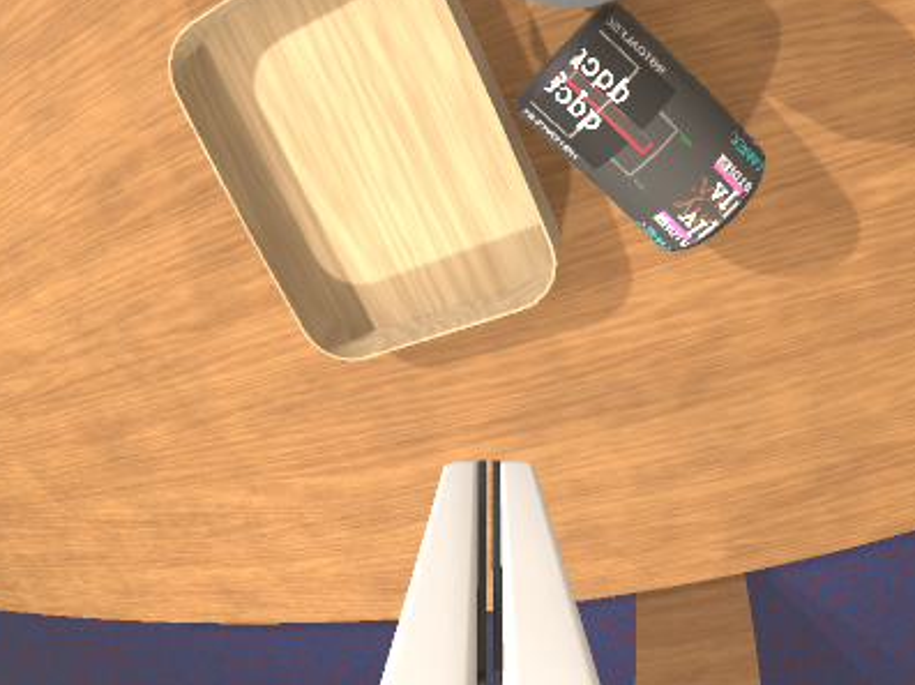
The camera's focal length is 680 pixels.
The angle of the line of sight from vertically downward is 32 degrees.
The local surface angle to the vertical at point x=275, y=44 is 90 degrees.
